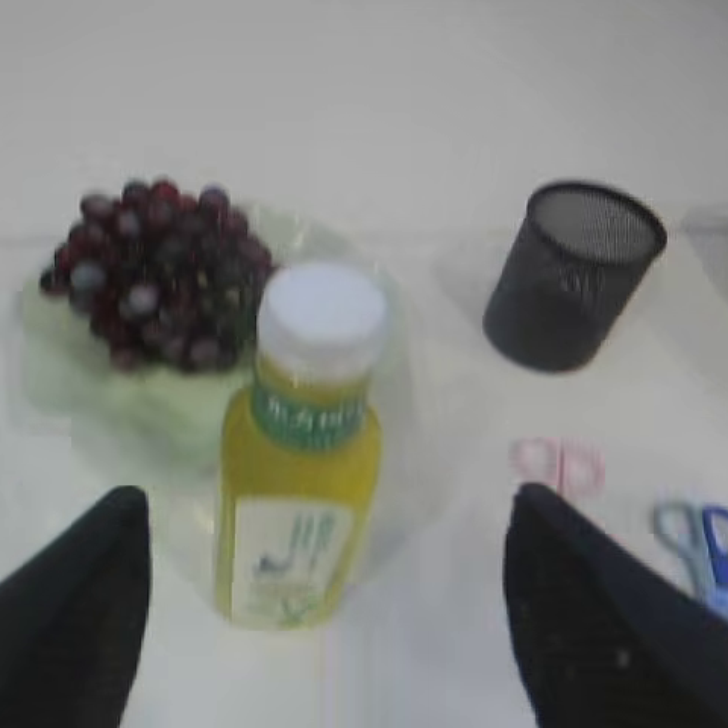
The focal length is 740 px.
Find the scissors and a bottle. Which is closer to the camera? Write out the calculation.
Scissors: at (564, 466), depth ≈ 44.2 cm
Bottle: at (302, 431), depth ≈ 24.1 cm
Comparison: 24.1 < 44.2
Answer: bottle
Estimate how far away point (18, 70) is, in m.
0.69
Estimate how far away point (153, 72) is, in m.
0.71
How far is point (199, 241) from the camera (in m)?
0.45
